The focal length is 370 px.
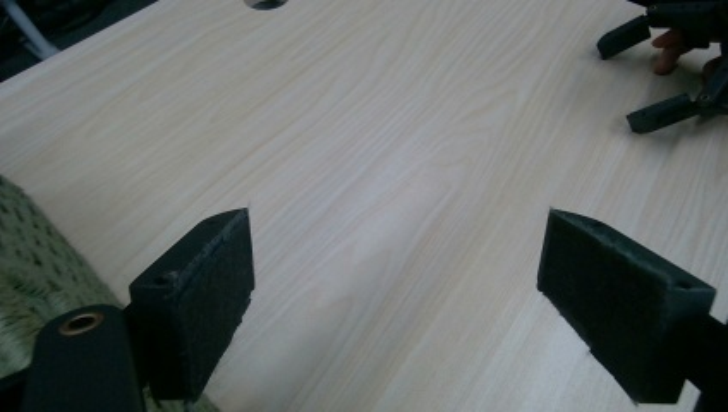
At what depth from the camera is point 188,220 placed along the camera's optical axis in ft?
0.861

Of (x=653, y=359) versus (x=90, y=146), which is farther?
(x=90, y=146)

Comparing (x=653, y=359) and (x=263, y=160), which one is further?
(x=263, y=160)

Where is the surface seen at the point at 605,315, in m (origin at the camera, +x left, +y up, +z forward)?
(-0.049, -0.022, 0.076)

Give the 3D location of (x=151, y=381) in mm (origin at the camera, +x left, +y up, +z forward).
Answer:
(39, -32, 68)

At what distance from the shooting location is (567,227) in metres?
0.085

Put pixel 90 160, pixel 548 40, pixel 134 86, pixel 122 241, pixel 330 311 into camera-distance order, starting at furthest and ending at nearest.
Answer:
pixel 548 40
pixel 134 86
pixel 90 160
pixel 122 241
pixel 330 311

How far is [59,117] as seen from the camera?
30.9 centimetres

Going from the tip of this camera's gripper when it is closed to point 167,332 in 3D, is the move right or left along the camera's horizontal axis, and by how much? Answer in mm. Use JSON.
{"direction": "left", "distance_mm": 44}

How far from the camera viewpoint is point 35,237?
0.201 meters

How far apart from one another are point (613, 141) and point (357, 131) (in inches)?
8.37

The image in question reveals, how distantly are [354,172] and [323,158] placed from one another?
0.028 meters

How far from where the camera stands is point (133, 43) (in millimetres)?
360

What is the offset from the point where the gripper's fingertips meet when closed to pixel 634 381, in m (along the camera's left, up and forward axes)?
(-0.041, -0.025, -0.044)

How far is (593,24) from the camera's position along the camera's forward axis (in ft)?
1.281

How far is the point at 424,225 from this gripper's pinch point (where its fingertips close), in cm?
15.4

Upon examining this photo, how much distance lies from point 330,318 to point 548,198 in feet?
0.597

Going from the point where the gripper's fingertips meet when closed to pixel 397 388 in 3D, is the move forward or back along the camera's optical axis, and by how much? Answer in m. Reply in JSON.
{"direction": "forward", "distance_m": 0.097}

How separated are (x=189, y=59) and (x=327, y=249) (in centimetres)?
24.0

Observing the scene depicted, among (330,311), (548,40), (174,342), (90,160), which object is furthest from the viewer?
(548,40)

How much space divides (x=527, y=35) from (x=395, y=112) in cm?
18.0

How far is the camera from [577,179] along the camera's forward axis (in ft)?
0.941

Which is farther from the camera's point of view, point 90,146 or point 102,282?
point 90,146

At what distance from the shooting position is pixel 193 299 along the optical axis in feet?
0.225

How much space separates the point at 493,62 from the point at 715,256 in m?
0.232

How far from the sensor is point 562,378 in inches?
8.46

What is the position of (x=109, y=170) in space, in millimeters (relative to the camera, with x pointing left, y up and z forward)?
(195, 27, 283)
